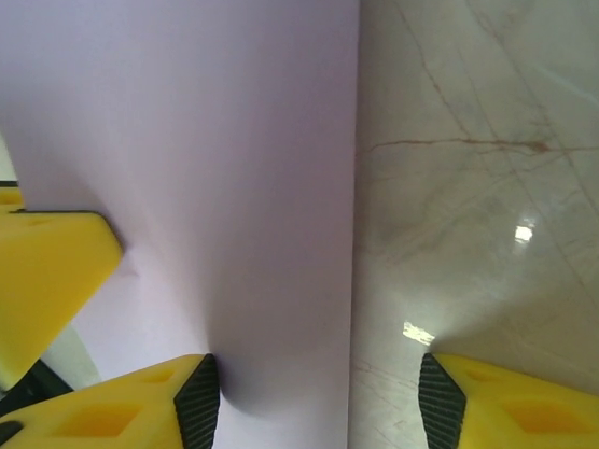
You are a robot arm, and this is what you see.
So how far away from us is the spot at pixel (519, 256) in this picture?
(A) 0.068 m
(B) 0.623 m
(C) 0.142 m
(D) 0.297 m

(A)

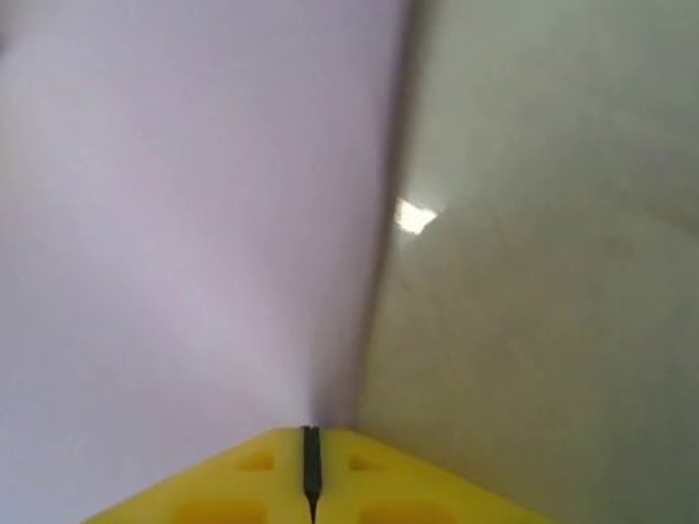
So how far away from us is the spot at pixel (44, 327) in this picture?
(A) 0.194 m
(B) 0.284 m
(C) 0.091 m
(D) 0.133 m

(D)

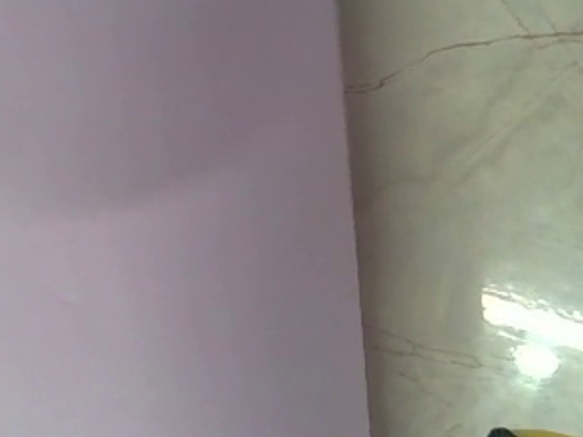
So how far away from us is the spot at pixel (199, 63) in this picture?
(A) 0.121 m
(B) 0.200 m

(A)

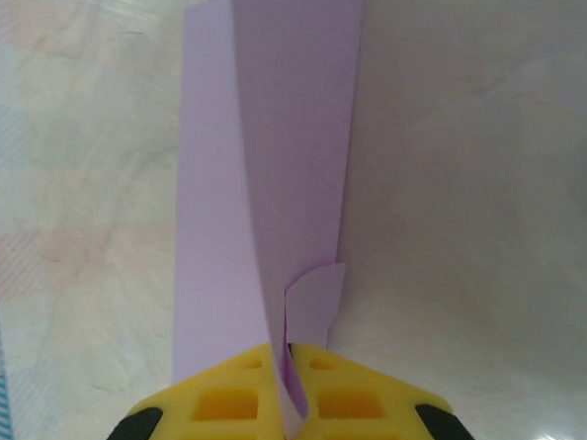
So how far away from us is the spot at pixel (479, 133) in this picture?
(A) 0.107 m
(B) 0.446 m
(C) 0.219 m
(D) 0.053 m

(A)

